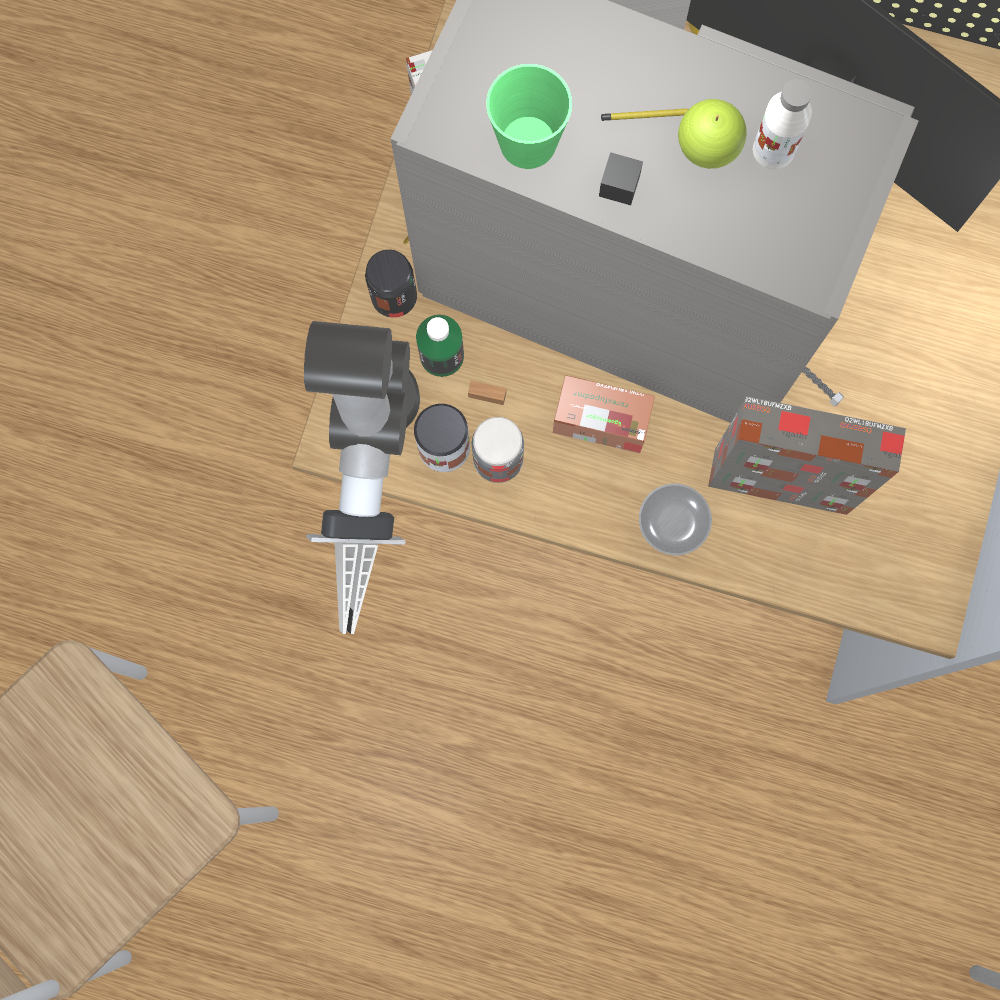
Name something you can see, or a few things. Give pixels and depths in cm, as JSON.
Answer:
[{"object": "jar", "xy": [391, 283], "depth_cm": 205.9}, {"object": "pen", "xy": [644, 114], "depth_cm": 166.1}]

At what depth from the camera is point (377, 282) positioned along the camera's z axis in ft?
6.758

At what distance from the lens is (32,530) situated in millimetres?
2978

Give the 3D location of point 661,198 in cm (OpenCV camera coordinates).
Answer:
(17.9, -33.4, 164.9)

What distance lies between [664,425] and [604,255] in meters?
0.463

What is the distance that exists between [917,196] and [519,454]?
0.664 meters

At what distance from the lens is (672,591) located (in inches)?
115.97

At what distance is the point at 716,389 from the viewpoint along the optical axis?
6.610ft

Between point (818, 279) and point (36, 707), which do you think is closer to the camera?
point (818, 279)

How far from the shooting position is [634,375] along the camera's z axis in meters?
2.109

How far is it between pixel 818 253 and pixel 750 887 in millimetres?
1573

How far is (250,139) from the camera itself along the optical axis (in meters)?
3.137

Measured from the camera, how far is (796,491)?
2032mm

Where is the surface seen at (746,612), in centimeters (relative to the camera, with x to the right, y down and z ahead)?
(48.7, 22.2, 293.7)

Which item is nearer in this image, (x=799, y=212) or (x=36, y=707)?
(x=799, y=212)

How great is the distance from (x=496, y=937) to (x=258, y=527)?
3.026 ft

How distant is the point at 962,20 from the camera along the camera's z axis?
2.198 meters

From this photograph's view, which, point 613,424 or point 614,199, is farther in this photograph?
point 613,424
